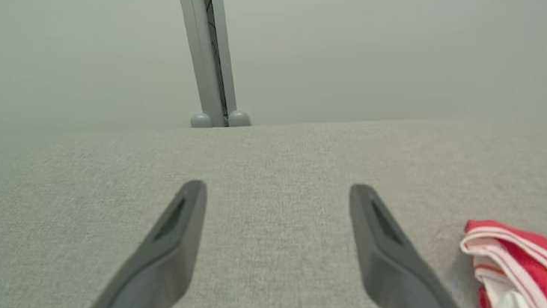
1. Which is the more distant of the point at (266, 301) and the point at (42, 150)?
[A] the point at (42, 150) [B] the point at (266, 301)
[A]
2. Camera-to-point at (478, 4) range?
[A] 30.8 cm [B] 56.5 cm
[B]
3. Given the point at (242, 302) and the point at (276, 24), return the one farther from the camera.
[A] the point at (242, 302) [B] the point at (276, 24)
[B]
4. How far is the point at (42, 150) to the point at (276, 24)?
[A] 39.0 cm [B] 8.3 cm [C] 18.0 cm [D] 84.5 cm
[A]
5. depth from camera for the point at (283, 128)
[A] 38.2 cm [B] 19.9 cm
[A]
